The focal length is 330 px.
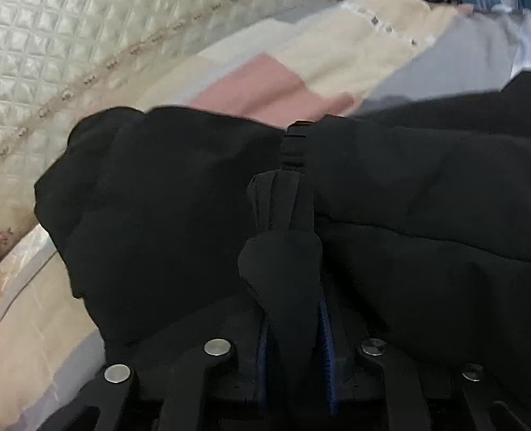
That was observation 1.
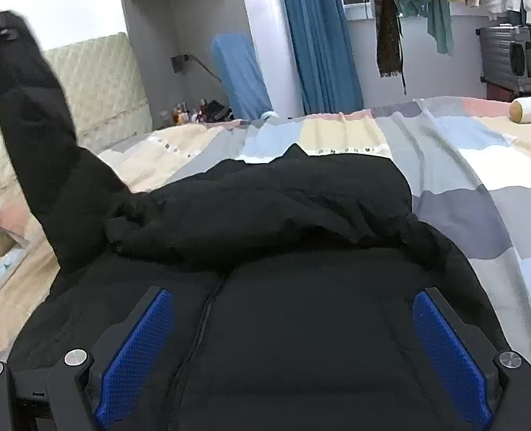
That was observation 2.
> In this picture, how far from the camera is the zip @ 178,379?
approx. 0.231 metres
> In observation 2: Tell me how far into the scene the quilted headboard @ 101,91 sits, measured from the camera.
approx. 1.036 metres
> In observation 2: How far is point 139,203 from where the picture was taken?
approx. 0.465 metres
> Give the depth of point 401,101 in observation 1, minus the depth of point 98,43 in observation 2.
-0.695 metres
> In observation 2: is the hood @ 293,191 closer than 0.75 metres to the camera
yes
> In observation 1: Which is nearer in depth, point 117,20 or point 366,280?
point 366,280
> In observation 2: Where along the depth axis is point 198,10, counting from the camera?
approx. 1.358 metres
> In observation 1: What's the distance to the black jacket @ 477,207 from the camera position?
approx. 0.084 metres
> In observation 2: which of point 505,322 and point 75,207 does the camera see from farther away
point 75,207
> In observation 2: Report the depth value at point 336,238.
approx. 0.336 metres
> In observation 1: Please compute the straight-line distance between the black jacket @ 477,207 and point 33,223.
approx. 0.696 metres
